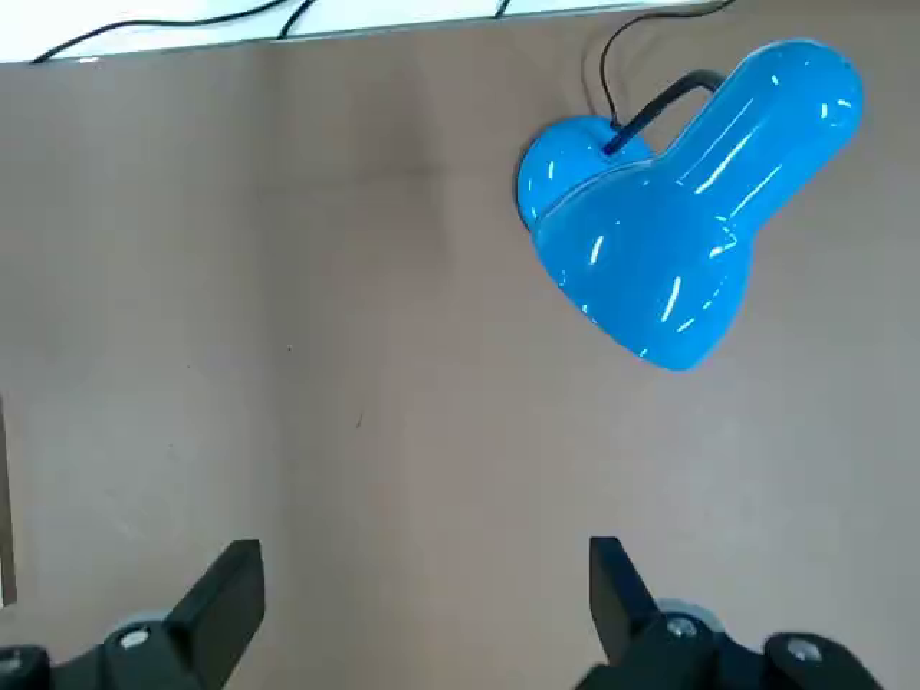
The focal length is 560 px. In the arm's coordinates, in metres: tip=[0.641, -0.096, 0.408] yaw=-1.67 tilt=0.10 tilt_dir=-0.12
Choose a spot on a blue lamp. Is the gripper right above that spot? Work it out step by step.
Blue lamp: at (643, 236)
Going straight down, the gripper lands at: (454, 394)
Gap right in the image ≈ 0.084 m
Gap up in the image ≈ 0.098 m
Image right, in the arm's axes = (cos(yaw), sin(yaw)) = (cos(-1.67), sin(-1.67)) = (-0.099, -0.995)
Image up, in the arm's axes = (-sin(yaw), cos(yaw)) = (0.995, -0.099)
Move = gap right × image right + gap up × image up = 0.084 × (-0.099, -0.995) + 0.098 × (0.995, -0.099) = (0.089, -0.093) m
New position = tip + move = (0.641, -0.096) + (0.089, -0.093) = (0.730, -0.189) m
Length of the move = √(0.089² + (-0.093)²) = 0.129 m
Lined up (within 0.02 m)? 0.129 ≥ 0.02, so no
